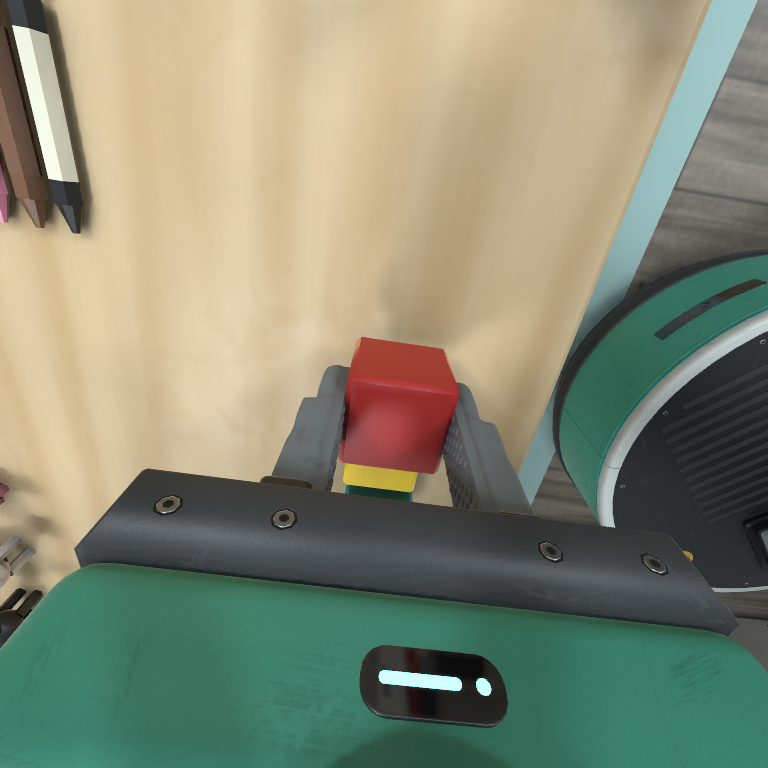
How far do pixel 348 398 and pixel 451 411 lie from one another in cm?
3.7

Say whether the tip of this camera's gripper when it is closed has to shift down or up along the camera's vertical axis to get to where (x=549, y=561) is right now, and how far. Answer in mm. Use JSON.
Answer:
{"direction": "down", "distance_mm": 28}

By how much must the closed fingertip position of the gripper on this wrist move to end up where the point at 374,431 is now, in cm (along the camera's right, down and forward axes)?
(-0.8, 1.3, -2.5)

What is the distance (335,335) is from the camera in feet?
0.694

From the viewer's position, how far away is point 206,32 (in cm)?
15.2

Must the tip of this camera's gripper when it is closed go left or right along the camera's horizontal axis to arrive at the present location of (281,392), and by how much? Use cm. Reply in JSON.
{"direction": "left", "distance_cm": 6.7}

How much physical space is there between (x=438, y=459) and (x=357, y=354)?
51mm

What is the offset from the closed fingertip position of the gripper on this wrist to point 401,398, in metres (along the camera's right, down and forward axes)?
(0.001, 0.001, -0.031)

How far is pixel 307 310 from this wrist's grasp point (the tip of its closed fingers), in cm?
7.6

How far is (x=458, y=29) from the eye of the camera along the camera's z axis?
150 mm

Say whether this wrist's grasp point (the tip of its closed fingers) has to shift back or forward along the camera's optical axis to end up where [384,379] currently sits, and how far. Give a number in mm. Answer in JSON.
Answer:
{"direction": "back", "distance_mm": 33}

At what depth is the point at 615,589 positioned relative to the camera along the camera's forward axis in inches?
2.62

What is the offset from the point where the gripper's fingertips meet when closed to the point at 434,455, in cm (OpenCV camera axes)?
(1.4, 2.3, -2.0)

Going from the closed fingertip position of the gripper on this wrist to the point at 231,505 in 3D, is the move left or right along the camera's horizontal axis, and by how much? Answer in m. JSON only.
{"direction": "left", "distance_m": 0.033}

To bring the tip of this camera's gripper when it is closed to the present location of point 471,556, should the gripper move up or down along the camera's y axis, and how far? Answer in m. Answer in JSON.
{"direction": "down", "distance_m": 0.027}

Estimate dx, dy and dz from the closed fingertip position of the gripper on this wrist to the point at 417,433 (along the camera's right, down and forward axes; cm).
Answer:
(0.7, 1.4, -2.4)

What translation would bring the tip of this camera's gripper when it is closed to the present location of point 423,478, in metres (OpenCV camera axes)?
(0.022, 0.060, 0.094)

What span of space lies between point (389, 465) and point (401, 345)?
0.050 meters

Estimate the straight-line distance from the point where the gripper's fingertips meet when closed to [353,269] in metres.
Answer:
0.073

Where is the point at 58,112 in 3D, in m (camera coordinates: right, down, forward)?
(-0.137, -0.115, 0.160)
